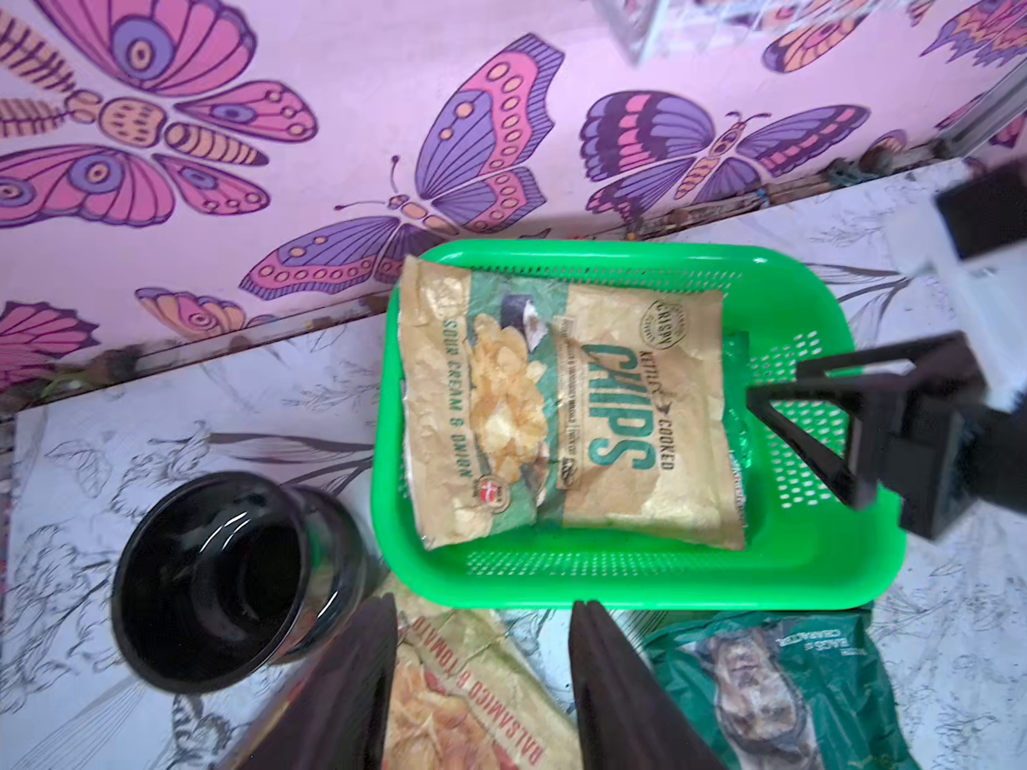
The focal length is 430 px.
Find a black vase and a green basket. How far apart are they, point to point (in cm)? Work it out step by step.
Black vase: pixel (238, 586), depth ≈ 26.5 cm
Green basket: pixel (820, 557), depth ≈ 32.2 cm
Offset in the image plane ≈ 40.1 cm
Depth offset = 32.2 - 26.5 = 5.7 cm
Total distance = sqrt(offset in the image plane^2 + depth offset^2) = sqrt(40.1^2 + 5.7^2) = 40.5 cm
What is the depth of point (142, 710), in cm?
33.2
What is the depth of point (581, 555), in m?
0.338
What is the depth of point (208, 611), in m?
0.244
